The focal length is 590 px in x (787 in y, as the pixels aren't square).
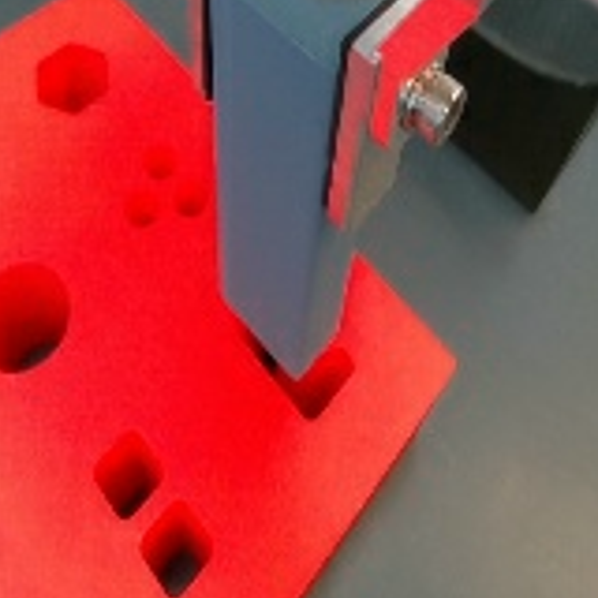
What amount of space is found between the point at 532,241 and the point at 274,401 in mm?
181

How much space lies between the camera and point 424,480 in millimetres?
262

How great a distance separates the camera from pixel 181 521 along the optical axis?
206 mm

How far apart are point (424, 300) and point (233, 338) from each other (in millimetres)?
118

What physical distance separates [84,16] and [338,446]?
7.81 inches

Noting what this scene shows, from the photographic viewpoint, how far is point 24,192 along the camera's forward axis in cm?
23.1

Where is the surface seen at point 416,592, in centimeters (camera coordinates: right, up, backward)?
(4.6, -8.7, -24.3)

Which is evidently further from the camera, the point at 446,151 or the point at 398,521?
the point at 446,151

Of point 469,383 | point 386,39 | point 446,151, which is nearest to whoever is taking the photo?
point 386,39

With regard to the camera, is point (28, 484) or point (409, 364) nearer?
point (28, 484)

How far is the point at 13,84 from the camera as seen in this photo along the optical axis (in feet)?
0.830

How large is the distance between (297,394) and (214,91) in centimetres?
12.5

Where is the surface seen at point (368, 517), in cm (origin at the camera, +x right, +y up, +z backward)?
(2.8, -6.8, -25.2)

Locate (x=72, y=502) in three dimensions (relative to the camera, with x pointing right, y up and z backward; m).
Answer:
(-0.073, -0.050, -0.188)

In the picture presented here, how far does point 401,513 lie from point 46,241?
0.553 feet

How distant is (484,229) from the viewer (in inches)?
12.69

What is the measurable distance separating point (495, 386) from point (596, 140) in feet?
0.509

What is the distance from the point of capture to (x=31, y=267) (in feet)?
0.724

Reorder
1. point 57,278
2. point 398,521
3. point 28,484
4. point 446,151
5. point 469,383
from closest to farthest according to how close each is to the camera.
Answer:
point 28,484 < point 57,278 < point 398,521 < point 469,383 < point 446,151

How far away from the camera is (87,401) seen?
20.2 centimetres

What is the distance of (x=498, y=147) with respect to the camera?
1.068 feet

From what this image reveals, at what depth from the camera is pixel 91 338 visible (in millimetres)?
211

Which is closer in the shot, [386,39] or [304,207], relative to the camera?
[386,39]
